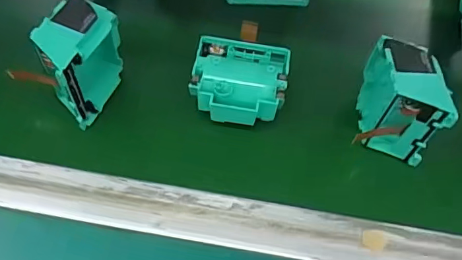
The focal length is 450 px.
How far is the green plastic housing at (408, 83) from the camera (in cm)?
33.9
